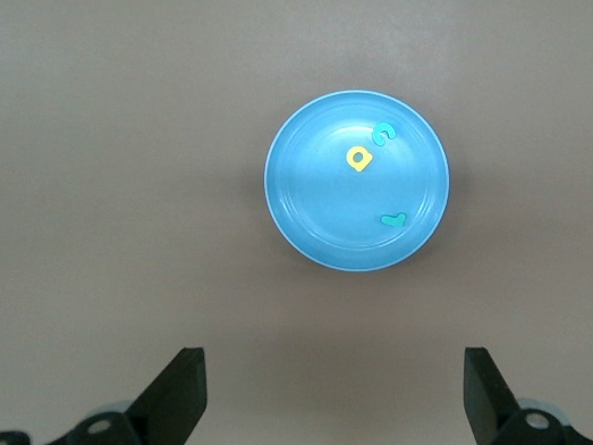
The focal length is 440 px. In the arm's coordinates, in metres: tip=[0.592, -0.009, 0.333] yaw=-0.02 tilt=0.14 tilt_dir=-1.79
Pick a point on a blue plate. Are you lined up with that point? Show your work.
Blue plate: at (356, 168)
Where the gripper would land: (362, 179)
Gap right in the image ≈ -0.007 m
Gap up in the image ≈ 0.013 m
Image right, in the arm's axes = (cos(yaw), sin(yaw)) = (cos(-0.02), sin(-0.02)) = (1.000, -0.020)
Image up, in the arm's axes = (-sin(yaw), cos(yaw)) = (0.020, 1.000)
Move = gap right × image right + gap up × image up = -0.007 × (1.000, -0.020) + 0.013 × (0.020, 1.000) = (-0.007, 0.013) m
Goal = tip + move = (0.592, -0.009) + (-0.007, 0.013) = (0.585, 0.004) m
Distance to move = √((-0.007)² + 0.013²) = 0.015 m
Lined up (within 0.02 m)? 0.015 < 0.02, so yes
